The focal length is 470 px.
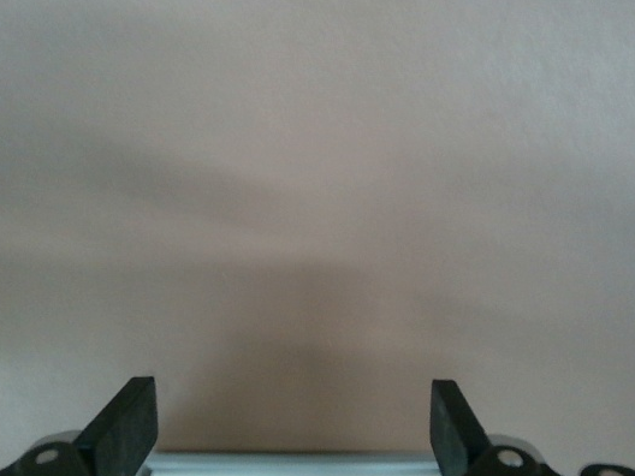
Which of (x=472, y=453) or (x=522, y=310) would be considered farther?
(x=522, y=310)

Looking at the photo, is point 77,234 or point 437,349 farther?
point 437,349

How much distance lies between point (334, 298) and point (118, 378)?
195 millimetres

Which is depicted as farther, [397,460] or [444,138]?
[397,460]

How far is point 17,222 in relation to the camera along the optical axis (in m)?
0.340

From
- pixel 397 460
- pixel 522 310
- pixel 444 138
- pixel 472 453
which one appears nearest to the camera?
pixel 472 453

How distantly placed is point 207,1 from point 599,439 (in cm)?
45.5

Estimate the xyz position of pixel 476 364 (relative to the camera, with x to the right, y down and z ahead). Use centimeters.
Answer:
(12.7, 10.1, 37.1)

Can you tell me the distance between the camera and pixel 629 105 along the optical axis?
293 mm

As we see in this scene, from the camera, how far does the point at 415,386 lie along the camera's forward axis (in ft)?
1.250

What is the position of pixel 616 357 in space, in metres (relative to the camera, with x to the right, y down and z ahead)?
(0.236, 0.094, 0.364)

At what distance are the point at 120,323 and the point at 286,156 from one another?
19.0 cm

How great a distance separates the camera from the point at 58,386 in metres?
0.395

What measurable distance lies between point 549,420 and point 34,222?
0.436 metres

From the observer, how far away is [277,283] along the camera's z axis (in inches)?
13.78

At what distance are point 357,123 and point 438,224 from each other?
0.091m

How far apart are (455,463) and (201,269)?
0.258 metres

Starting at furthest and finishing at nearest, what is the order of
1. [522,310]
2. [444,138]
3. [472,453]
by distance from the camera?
1. [522,310]
2. [444,138]
3. [472,453]

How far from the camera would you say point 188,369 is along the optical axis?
38.3 centimetres

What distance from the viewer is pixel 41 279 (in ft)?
1.171

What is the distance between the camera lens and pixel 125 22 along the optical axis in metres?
0.287

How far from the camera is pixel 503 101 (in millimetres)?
295

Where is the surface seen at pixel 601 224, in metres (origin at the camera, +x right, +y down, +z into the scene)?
(0.200, -0.010, 0.323)
